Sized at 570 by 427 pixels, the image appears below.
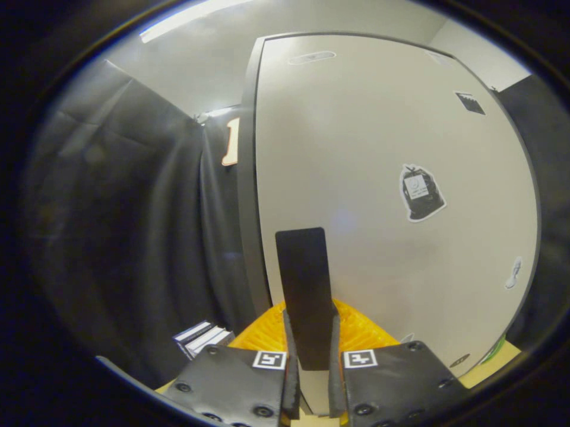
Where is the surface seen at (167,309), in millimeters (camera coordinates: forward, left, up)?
(562, 480, -408)

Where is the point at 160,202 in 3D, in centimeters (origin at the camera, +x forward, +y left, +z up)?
(65.4, 49.8, 5.4)

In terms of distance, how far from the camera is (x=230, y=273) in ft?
2.45

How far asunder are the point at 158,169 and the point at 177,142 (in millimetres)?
187

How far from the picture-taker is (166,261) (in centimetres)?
63.3

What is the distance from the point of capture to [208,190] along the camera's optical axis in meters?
0.82

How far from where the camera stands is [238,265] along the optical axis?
74.2 centimetres

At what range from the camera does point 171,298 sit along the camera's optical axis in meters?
0.60

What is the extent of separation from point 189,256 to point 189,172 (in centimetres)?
41.8

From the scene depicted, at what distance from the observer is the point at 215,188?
0.81 m

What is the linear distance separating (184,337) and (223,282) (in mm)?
476

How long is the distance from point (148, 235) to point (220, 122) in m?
0.70

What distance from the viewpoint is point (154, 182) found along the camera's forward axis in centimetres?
62.7

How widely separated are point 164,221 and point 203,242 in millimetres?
208

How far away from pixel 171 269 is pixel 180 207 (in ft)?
0.95

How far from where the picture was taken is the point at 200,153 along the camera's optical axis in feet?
2.85

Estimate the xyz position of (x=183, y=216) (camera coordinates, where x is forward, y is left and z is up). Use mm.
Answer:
(748, 433, -11)

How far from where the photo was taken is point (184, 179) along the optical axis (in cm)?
77.1
